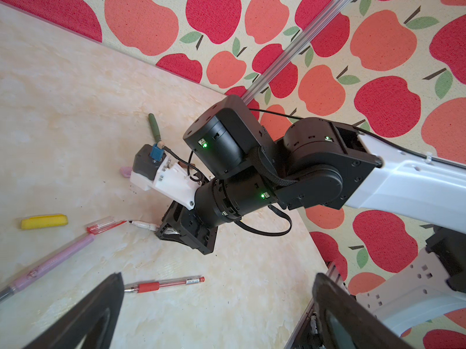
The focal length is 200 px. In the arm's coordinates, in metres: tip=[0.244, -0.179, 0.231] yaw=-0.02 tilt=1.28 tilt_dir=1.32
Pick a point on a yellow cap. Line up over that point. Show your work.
Yellow cap: at (44, 222)
Spot straight below the gripper: (93, 329)
Offset right in the picture ≈ -0.093 m
Offset up in the picture ≈ 0.089 m
Picture right, in the arm's axes = (cos(yaw), sin(yaw)) = (cos(-0.02), sin(-0.02)) = (1.000, -0.020)
Picture up, in the arm's axes = (-sin(yaw), cos(yaw)) = (0.020, 1.000)
Move = offset right × picture right + offset up × picture up = -0.093 × (1.000, -0.020) + 0.089 × (0.020, 1.000) = (-0.091, 0.091) m
New position = tip + move = (0.244, -0.179) + (-0.091, 0.091) = (0.153, -0.088) m
Distance to move = √((-0.091)² + 0.091²) = 0.129 m
Lined up already (within 0.02 m)? 0.129 ≥ 0.02, so no
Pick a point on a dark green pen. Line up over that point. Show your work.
Dark green pen: at (155, 128)
Spot straight below the gripper: (93, 329)
Offset right in the picture ≈ -0.006 m (measured in the arm's xy plane; from this camera angle, the point appears right of the landing spot)
Offset up in the picture ≈ 0.326 m
Picture right, in the arm's axes = (cos(yaw), sin(yaw)) = (cos(-0.02), sin(-0.02)) = (1.000, -0.020)
Picture up, in the arm's axes = (-sin(yaw), cos(yaw)) = (0.020, 1.000)
Move = offset right × picture right + offset up × picture up = -0.006 × (1.000, -0.020) + 0.326 × (0.020, 1.000) = (0.001, 0.326) m
New position = tip + move = (0.244, -0.179) + (0.001, 0.326) = (0.245, 0.147) m
Distance to move = √(0.001² + 0.326²) = 0.326 m
Lined up already (within 0.02 m)? 0.326 ≥ 0.02, so no
